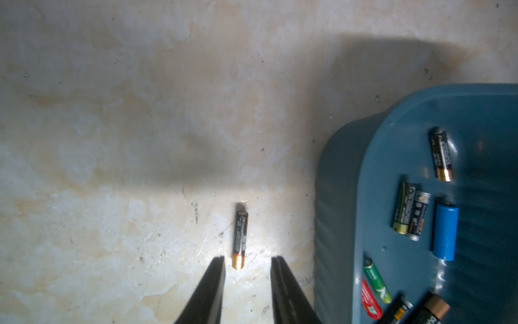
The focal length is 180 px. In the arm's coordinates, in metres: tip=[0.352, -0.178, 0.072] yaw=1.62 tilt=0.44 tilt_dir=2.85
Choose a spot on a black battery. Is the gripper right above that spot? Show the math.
Black battery: pixel (240, 238)
Where the gripper would land: (243, 227)
Offset right in the image ≈ -0.001 m
Offset up in the image ≈ -0.009 m
Image right, in the arm's axes = (cos(yaw), sin(yaw)) = (cos(1.62), sin(1.62)) = (-0.049, 0.999)
Image up, in the arm's axes = (-sin(yaw), cos(yaw)) = (-0.999, -0.049)
Move = offset right × image right + offset up × image up = -0.001 × (-0.049, 0.999) + (-0.009) × (-0.999, -0.049) = (0.009, -0.001) m
New position = tip + move = (0.352, -0.178) + (0.009, -0.001) = (0.361, -0.179) m
Distance to move = √(0.009² + (-0.001)²) = 0.009 m
Lined up (within 0.02 m)? 0.009 < 0.02, so yes
